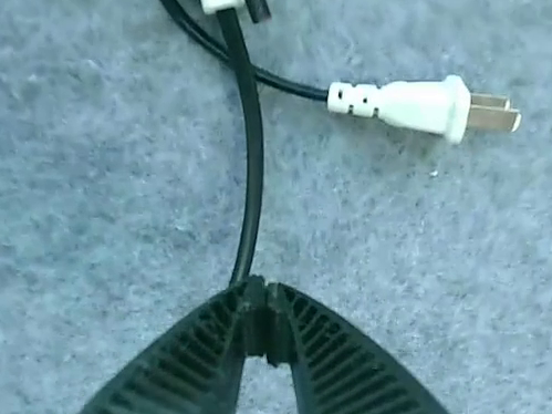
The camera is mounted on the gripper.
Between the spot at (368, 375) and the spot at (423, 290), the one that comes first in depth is the spot at (368, 375).
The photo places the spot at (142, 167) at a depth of 0.16 m.
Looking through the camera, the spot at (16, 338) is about 0.17 m away.
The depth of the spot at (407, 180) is 0.16 m.
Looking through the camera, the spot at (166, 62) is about 0.16 m away.
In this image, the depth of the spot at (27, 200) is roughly 0.17 m.
